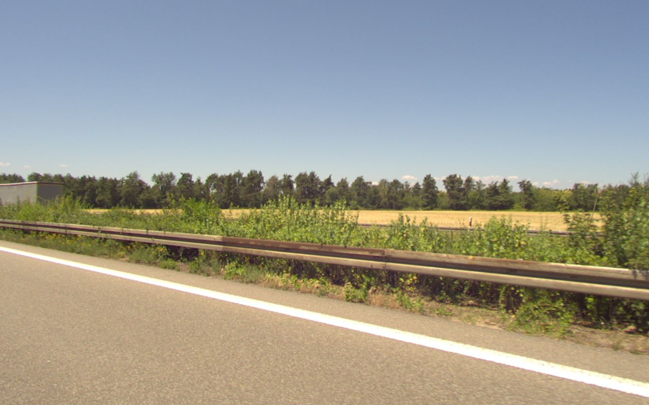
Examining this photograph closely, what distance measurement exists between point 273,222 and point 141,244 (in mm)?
3932

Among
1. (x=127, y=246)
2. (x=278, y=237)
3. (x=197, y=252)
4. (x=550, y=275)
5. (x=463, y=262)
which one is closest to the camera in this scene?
(x=550, y=275)

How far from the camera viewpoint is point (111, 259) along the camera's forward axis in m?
12.0

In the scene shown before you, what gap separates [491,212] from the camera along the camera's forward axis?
293 inches

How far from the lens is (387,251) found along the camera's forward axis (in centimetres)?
691

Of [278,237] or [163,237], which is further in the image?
[163,237]

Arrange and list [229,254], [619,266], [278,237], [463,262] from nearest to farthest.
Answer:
[619,266]
[463,262]
[278,237]
[229,254]

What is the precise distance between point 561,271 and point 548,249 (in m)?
0.49

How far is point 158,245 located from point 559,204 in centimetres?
898

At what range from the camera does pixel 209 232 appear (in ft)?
37.0

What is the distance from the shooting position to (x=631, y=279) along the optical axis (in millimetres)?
4922

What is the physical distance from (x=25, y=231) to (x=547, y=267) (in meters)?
19.4

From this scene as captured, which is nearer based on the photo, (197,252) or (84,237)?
(197,252)

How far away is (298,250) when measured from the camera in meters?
8.19

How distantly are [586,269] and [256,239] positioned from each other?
226 inches

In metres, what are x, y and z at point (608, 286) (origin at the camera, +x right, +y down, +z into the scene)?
(3.02, 0.87, 5.01)

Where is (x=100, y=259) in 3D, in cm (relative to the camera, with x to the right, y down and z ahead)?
(-559, 139, 1193)

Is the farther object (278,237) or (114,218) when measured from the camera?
(114,218)

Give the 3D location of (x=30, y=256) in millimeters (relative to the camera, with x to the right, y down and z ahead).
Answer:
(-7884, 1401, 12833)

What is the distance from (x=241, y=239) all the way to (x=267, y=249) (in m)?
0.69

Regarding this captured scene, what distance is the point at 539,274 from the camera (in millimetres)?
5537

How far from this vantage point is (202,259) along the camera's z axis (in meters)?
11.8

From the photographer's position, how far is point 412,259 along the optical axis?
668 centimetres
